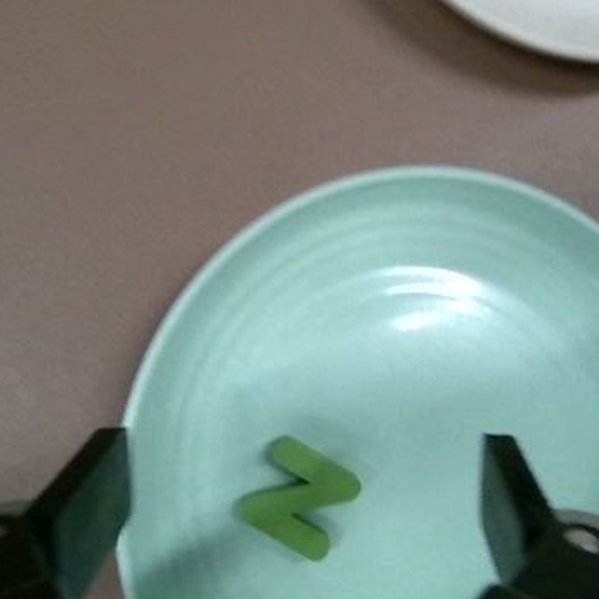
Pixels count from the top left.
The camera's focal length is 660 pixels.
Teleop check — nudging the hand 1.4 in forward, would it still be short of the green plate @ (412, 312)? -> yes
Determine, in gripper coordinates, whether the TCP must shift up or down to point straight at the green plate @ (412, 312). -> up
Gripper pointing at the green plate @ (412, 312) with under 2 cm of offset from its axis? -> no
